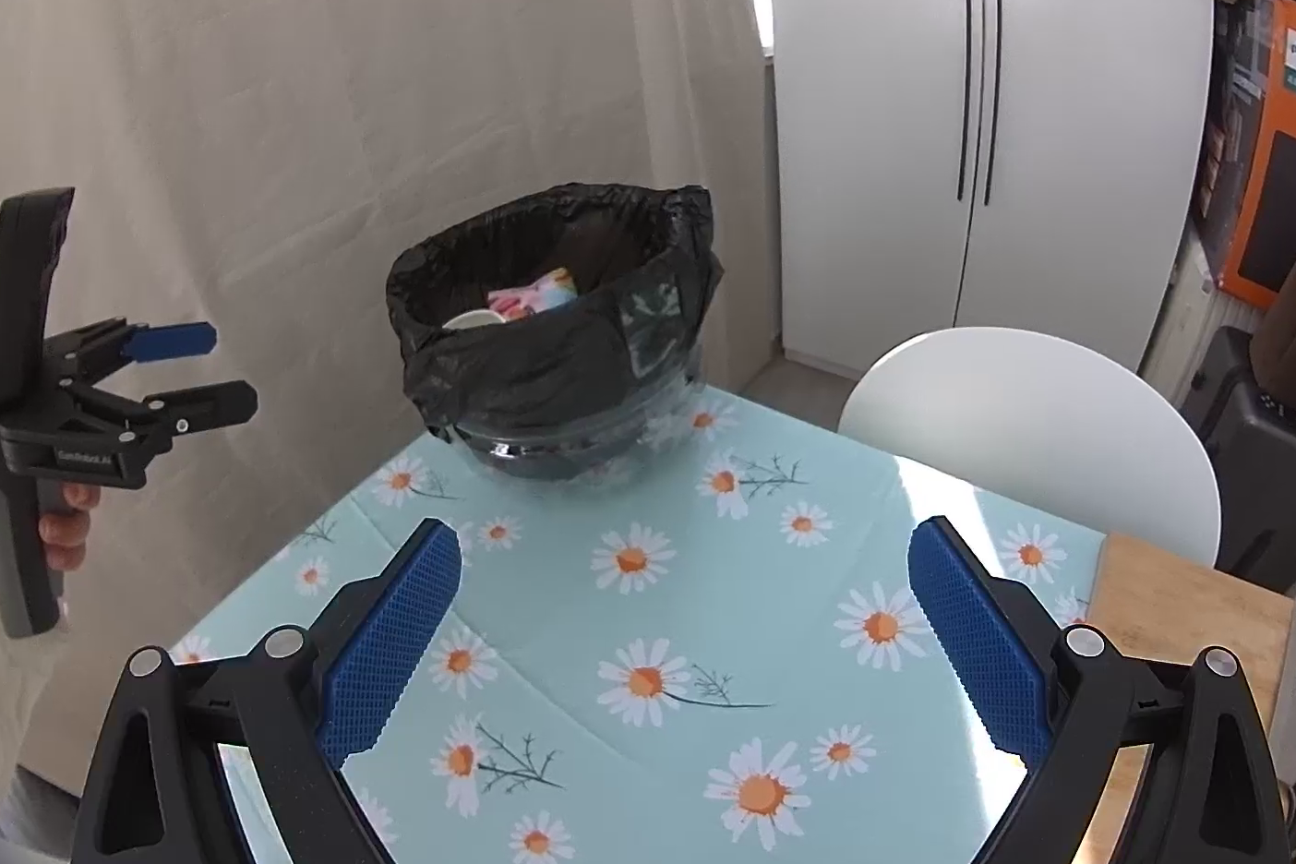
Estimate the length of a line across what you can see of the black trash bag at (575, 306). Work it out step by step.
Actual size ~ 23.1 cm
Edges: (401, 350), (722, 269)
Apparent size = sqrt((722 - 401)**2 + (350 - 269)**2) = 331 px
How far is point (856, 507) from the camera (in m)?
0.41
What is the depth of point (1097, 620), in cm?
27.2
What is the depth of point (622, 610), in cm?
36.3
